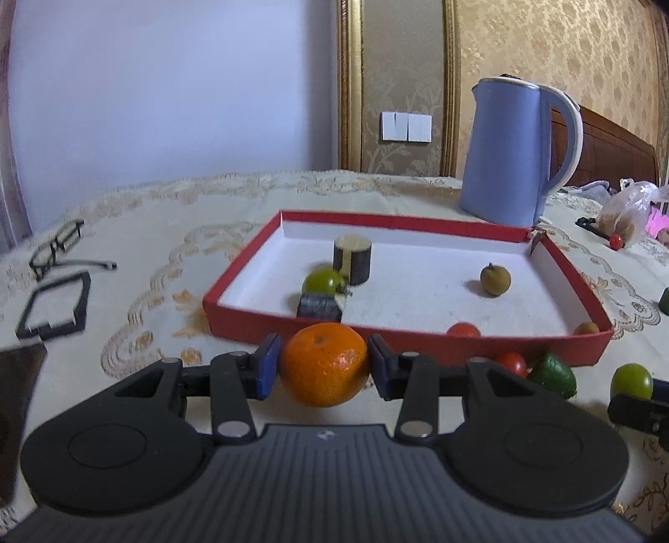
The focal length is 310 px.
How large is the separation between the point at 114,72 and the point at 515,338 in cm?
114.8

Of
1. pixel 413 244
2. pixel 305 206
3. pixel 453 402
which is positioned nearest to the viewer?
pixel 453 402

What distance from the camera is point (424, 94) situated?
0.835 metres

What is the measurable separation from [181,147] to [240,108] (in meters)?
0.221

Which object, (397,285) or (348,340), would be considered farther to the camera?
(397,285)

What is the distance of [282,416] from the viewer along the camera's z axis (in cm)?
16.2

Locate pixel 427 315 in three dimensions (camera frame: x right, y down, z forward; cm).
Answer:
(8.2, 4.1, 23.9)

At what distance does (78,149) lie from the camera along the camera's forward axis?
75.1 cm

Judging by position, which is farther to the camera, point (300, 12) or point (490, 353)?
point (300, 12)

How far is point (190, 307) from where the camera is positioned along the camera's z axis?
0.807 ft

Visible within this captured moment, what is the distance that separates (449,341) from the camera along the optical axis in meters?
0.174

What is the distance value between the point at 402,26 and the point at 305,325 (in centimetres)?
96.3

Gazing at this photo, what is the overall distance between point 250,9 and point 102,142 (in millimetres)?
630

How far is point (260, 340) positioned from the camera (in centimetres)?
20.7

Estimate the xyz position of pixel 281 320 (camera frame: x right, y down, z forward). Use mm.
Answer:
(-28, 35, 193)

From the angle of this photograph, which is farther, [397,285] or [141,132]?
[141,132]

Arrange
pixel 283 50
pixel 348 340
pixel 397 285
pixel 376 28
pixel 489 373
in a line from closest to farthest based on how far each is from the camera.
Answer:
pixel 489 373, pixel 348 340, pixel 397 285, pixel 376 28, pixel 283 50

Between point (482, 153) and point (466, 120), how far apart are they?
0.669m

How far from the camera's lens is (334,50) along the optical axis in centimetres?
75.4

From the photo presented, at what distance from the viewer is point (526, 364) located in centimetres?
16.7

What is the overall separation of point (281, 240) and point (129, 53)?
0.905 m

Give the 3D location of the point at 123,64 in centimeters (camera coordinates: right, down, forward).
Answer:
(-63.6, -63.0, 67.5)

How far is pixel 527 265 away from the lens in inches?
11.87
